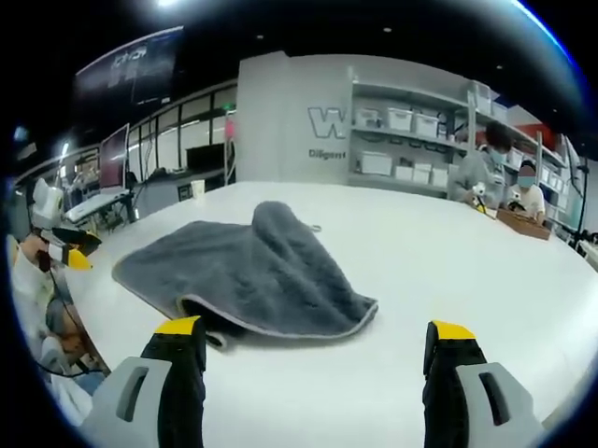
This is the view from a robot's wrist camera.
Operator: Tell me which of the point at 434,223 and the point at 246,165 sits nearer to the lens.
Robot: Looks like the point at 434,223.
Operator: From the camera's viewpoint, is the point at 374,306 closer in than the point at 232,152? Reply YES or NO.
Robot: YES
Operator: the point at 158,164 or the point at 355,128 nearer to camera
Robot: Looks like the point at 355,128.
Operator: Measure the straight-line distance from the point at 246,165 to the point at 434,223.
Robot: Close to 2.70 m.
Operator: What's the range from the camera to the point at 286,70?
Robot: Maybe 2.13 m.
